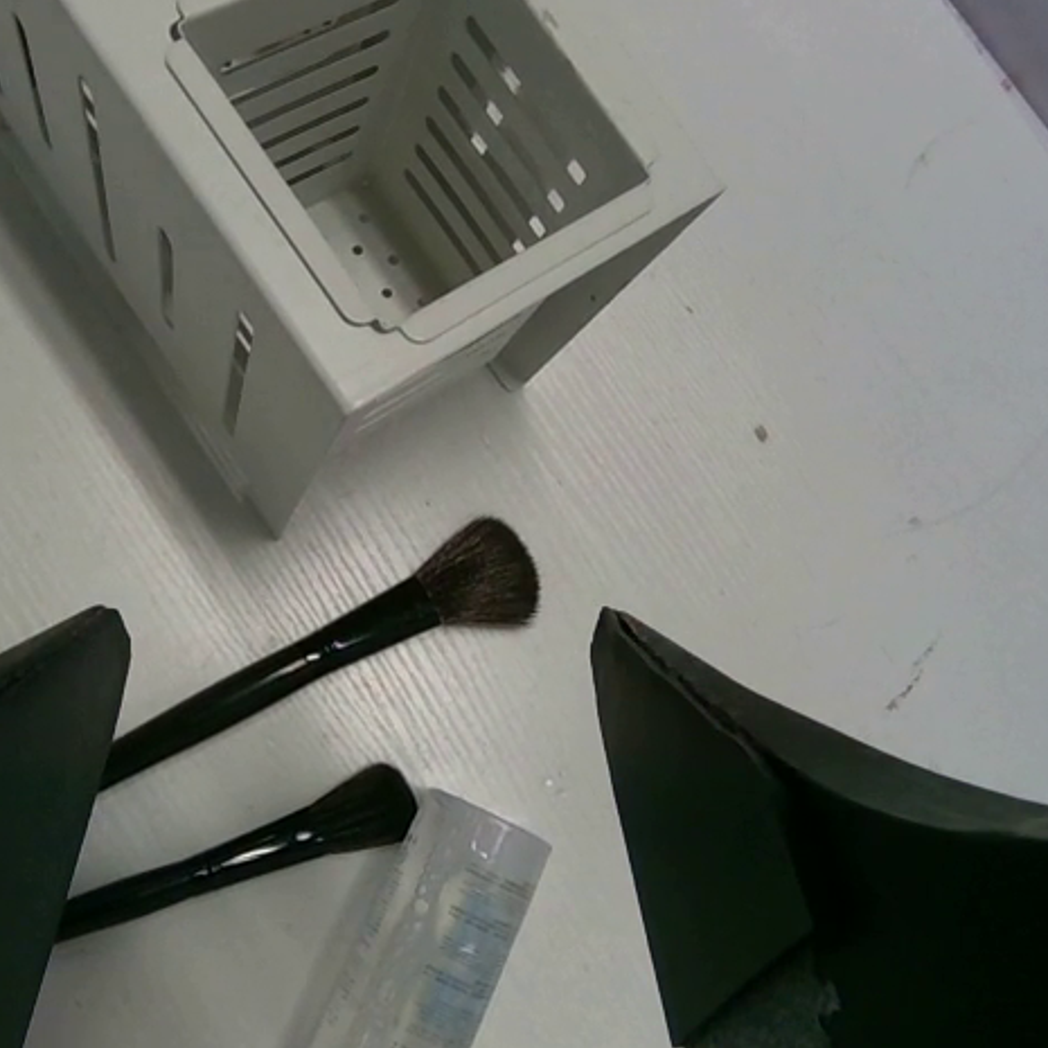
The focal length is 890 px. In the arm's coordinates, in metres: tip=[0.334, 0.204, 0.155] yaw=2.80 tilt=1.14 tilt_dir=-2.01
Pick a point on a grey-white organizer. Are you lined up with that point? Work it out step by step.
Grey-white organizer: pixel (192, 273)
Spot straight below the gripper: (278, 685)
Error right in the image ≈ -0.032 m
Error up in the image ≈ 0.084 m
Image right, in the arm's axes = (cos(yaw), sin(yaw)) = (cos(2.80), sin(2.80)) = (-0.942, 0.335)
Image up, in the arm's axes = (-sin(yaw), cos(yaw)) = (-0.335, -0.942)
Move = error right × image right + error up × image up = -0.032 × (-0.942, 0.335) + 0.084 × (-0.335, -0.942) = (0.002, -0.090) m
New position = tip + move = (0.334, 0.204) + (0.002, -0.090) = (0.336, 0.114) m
Distance to move = √(0.002² + (-0.090)²) = 0.090 m
Lined up (within 0.02 m)? 0.090 ≥ 0.02, so no
